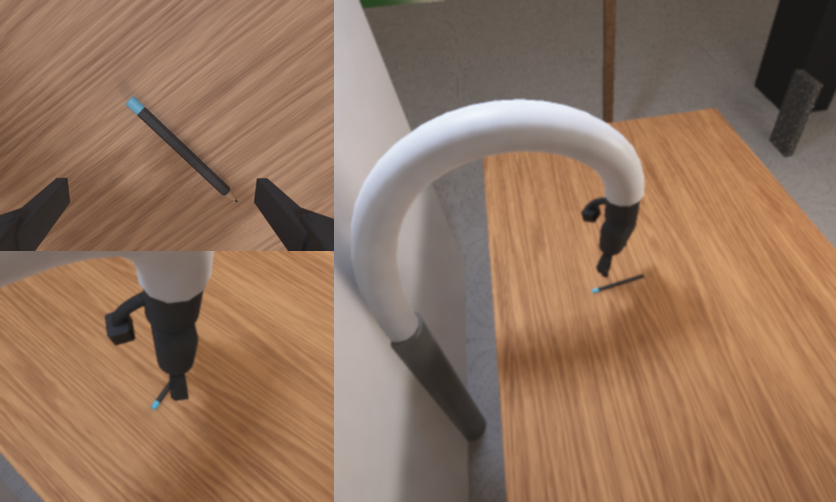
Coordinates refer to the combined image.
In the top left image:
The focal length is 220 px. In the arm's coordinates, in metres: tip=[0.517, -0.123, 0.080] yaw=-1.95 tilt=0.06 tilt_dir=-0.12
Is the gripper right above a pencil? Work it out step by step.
Pencil: pixel (179, 147)
Spot straight below the gripper: (164, 140)
Gap right in the image ~ 0.014 m
Gap up in the image ~ -0.005 m
Image right, in the arm's axes = (cos(yaw), sin(yaw)) = (cos(-1.95), sin(-1.95)) = (-0.370, -0.929)
Image up, in the arm's axes = (-sin(yaw), cos(yaw)) = (0.929, -0.370)
Move = gap right * image right + gap up * image up = 0.014 * (-0.370, -0.929) + (-0.005) * (0.929, -0.370) = (-0.010, -0.011) m
New position = tip + move = (0.517, -0.123) + (-0.010, -0.011) = (0.507, -0.134) m
Distance to move = sqrt((-0.010)**2 + (-0.011)**2) = 0.015 m
Lined up (within 0.02 m)? 0.015 < 0.02, so yes
